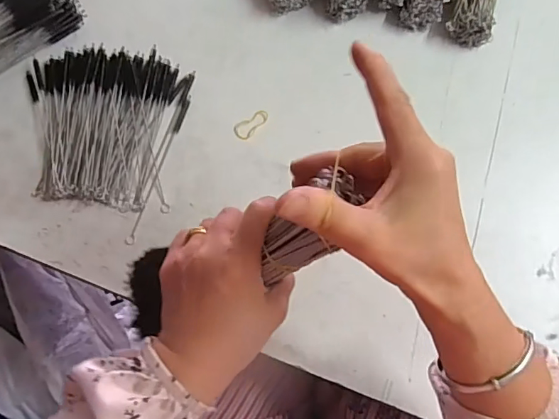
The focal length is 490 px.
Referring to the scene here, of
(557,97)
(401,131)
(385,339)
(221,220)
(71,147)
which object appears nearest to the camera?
(401,131)

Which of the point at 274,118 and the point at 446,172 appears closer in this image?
the point at 446,172

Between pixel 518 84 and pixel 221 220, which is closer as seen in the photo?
pixel 221 220

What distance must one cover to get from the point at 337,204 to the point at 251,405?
1.100ft

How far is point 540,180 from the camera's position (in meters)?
0.57

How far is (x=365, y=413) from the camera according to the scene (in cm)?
51.8

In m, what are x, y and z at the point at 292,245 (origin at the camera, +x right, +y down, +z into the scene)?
(0.008, 0.021, 0.295)

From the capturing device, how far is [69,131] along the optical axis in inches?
21.43

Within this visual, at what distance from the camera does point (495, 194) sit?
1.847 feet

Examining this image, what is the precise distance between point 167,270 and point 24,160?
0.32 metres

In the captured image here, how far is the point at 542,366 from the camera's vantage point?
30.1cm

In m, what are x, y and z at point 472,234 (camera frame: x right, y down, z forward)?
(0.210, 0.027, 0.542)

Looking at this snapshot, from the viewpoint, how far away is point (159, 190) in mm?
533

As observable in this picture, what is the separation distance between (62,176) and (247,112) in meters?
0.23

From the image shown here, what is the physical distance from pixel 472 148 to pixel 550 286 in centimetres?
17.4

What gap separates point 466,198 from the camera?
21.99 inches

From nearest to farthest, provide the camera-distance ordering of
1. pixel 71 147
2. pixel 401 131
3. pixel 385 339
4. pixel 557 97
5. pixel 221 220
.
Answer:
pixel 401 131
pixel 221 220
pixel 385 339
pixel 71 147
pixel 557 97

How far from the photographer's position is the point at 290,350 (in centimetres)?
47.3

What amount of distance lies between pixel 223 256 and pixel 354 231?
0.09 metres

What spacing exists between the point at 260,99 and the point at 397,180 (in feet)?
1.21

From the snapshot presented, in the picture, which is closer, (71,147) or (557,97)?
(71,147)

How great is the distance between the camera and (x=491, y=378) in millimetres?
276

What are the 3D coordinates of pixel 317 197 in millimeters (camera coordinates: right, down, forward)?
(18, -6, 243)
